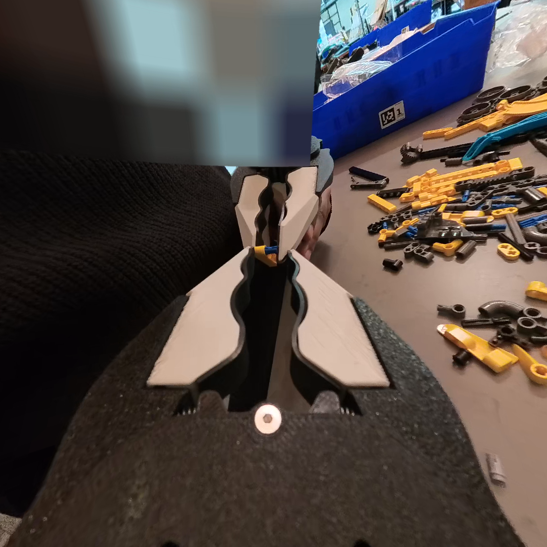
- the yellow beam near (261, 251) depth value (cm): 15.2
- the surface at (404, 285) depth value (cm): 19.7
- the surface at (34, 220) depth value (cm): 15.3
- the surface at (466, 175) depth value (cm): 25.0
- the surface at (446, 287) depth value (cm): 17.8
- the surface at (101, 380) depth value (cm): 6.4
